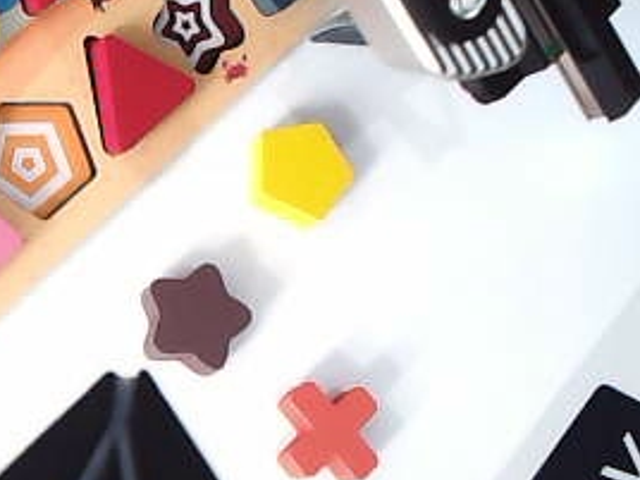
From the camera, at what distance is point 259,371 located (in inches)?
13.53

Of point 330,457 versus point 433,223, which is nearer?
point 330,457

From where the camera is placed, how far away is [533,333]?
0.389 metres

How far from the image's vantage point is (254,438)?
1.111 ft

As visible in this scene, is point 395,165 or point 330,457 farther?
point 395,165

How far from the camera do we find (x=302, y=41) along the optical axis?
37.9 cm

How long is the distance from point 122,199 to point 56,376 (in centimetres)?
5.9

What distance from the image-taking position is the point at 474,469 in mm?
365

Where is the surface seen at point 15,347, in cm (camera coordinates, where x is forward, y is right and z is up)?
(30.9, -8.9, -3.2)

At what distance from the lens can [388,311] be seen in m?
0.368

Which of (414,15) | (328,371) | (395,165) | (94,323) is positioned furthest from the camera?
(395,165)

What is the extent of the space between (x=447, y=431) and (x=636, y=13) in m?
0.193

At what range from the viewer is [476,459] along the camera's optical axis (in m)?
0.366

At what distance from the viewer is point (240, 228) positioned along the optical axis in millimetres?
352

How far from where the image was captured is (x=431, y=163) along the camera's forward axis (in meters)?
0.392

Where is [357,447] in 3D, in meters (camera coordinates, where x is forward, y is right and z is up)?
(0.334, 0.011, -0.064)

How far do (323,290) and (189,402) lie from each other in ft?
0.199

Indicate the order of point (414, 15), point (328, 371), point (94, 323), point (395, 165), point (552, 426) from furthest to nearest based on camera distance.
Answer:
point (552, 426)
point (395, 165)
point (328, 371)
point (94, 323)
point (414, 15)

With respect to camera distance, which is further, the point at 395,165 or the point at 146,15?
the point at 395,165

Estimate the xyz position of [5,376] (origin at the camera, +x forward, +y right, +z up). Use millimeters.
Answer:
(307, -91, -40)

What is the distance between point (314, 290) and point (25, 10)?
129 mm

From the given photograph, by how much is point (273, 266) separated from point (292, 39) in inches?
3.15

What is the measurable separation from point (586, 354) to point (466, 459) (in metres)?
0.063
